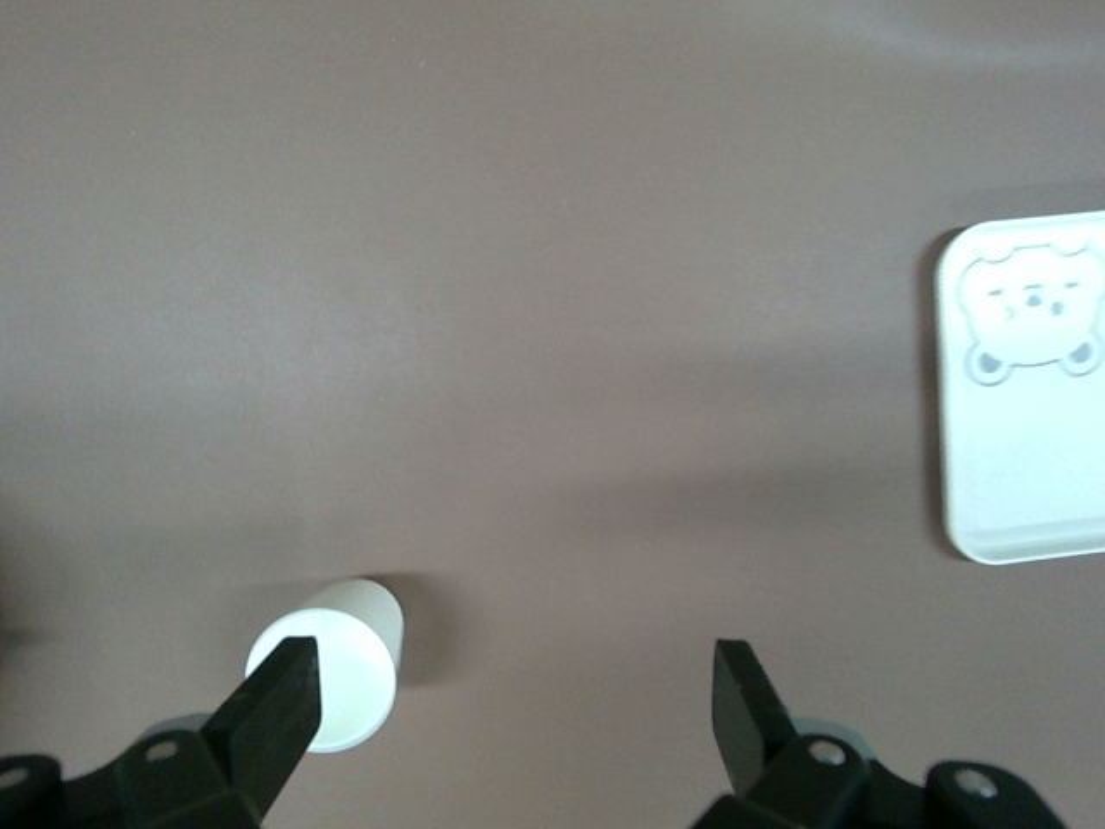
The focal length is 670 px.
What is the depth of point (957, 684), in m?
0.455
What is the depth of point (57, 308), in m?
0.398
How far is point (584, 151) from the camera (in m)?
0.408
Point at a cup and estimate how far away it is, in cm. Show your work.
Location: (354, 620)
Endpoints: (299, 610), (385, 716)
Size in pixels = √((385 − 299)² + (716 − 610)²) = 136 px
Physical size ≈ 7.0 cm
Depth = focal length × physical size ÷ size in pixels = 670 × 7.0 ÷ 136 = 34.5 cm
